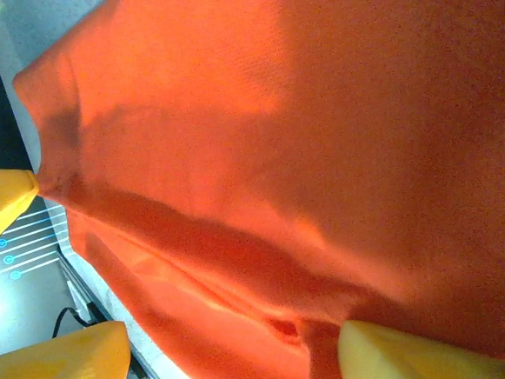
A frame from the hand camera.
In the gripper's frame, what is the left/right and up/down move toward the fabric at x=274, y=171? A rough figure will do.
It's 1 cm right and 4 cm up.
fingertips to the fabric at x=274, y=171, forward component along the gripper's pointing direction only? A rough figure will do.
The fabric: 4 cm.
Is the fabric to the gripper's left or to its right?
It's right for the fabric.
